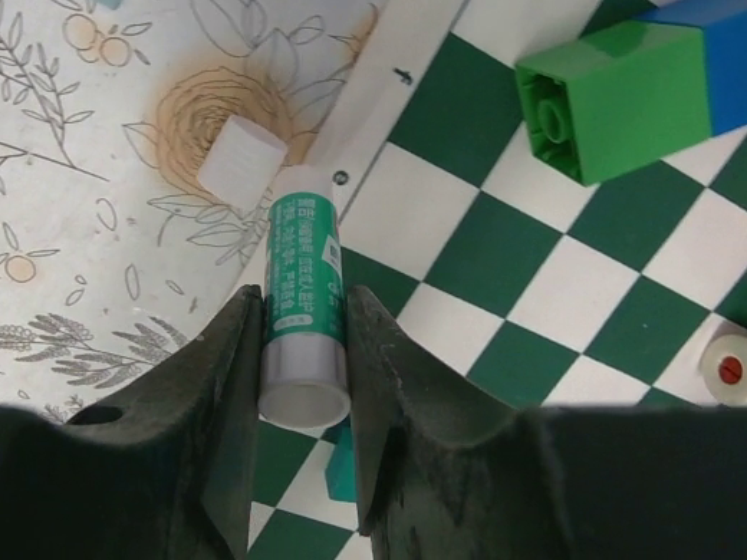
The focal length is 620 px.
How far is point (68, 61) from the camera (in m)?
0.17
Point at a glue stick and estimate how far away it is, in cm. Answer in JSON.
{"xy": [303, 379], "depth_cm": 12.3}
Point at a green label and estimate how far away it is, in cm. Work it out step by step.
Pixel: (303, 240)
Edge pixels: (269, 266), (339, 268)
Size in pixels = √((339 - 269)² + (268 - 266)²) = 70 px
True size ≈ 1.7 cm
Distance = focal length × true size / size in pixels = 620 × 1.7 / 70 = 15.1 cm
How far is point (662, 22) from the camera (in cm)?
17.5
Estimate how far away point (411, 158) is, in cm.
19.7
